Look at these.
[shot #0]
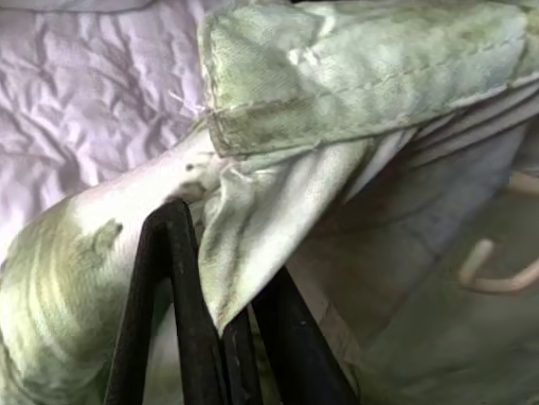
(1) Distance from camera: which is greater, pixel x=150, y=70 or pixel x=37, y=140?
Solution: Pixel x=150, y=70 is farther.
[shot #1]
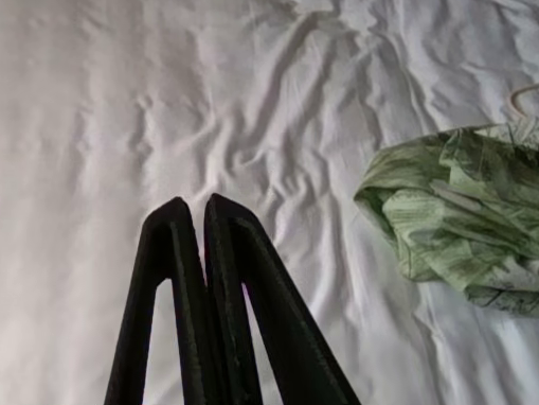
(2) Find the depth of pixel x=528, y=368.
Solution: 611 mm from the camera.
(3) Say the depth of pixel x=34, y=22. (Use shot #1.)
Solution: Depth: 806 mm.
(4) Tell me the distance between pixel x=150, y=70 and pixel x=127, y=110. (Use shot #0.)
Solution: roughly 97 mm
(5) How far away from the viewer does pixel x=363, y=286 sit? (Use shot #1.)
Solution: It's about 639 mm away.
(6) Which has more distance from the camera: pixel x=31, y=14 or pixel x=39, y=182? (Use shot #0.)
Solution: Pixel x=31, y=14 sits farther back.
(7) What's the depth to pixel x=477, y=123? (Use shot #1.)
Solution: That's 796 mm.
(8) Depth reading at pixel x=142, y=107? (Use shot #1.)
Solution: Somewhere near 742 mm.
